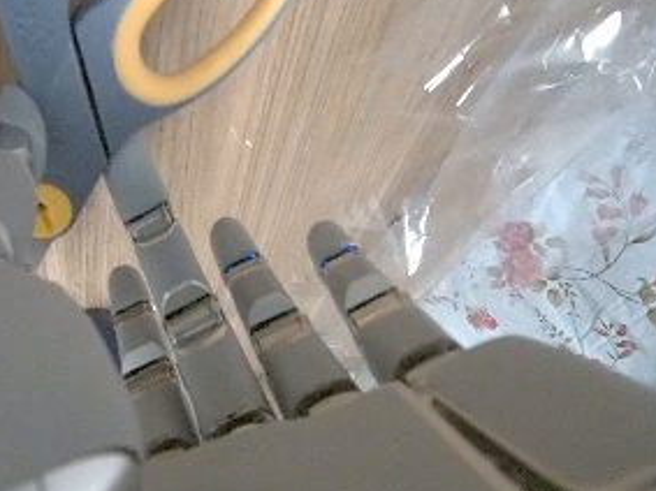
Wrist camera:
Input: From where this photo was taken, how far away is the spot at <620, 135>? A rough figure will do. Reply in plain English.
Output: Looking through the camera, the spot at <620, 135> is about 71 cm away.
Input: Is the spot at <383, 202> at a shallower depth than the spot at <643, 237>? Yes or no?
Output: yes
Input: Find the distance between the spot at <61, 239> and the camera. A rough figure will do. Reply in plain English.
Output: The estimated depth of the spot at <61, 239> from the camera is 22 cm.
Input: Need to know if the spot at <279, 47> is further from the camera than the spot at <246, 156>. Yes or no?
Output: no
Input: What's the range from the camera to the spot at <390, 228>? A rough figure will do. Reply in plain English.
Output: The estimated depth of the spot at <390, 228> from the camera is 53 cm.
